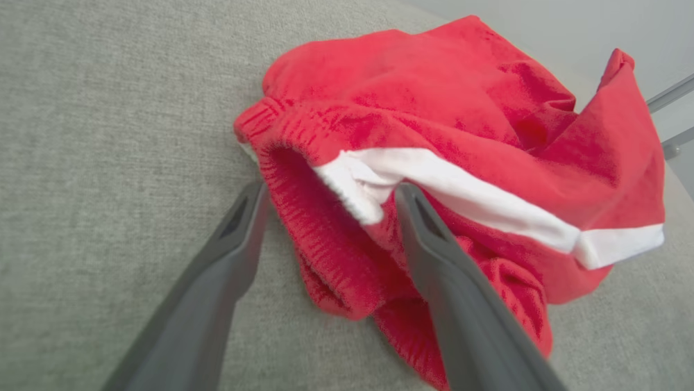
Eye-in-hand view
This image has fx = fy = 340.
est. distance the surface at x=10, y=162 to the surface at x=501, y=77 (m): 0.27
the surface at x=86, y=311 depth (m): 0.10
farther from camera (the surface at x=454, y=355 vs the surface at x=501, y=77): surface at x=501, y=77
viewer distance to the surface at x=200, y=301 (m): 0.07
distance from camera to the surface at x=28, y=321 (m): 0.09
the surface at x=10, y=162 depth estimate (m): 0.10
the surface at x=134, y=309 camera range (m): 0.10
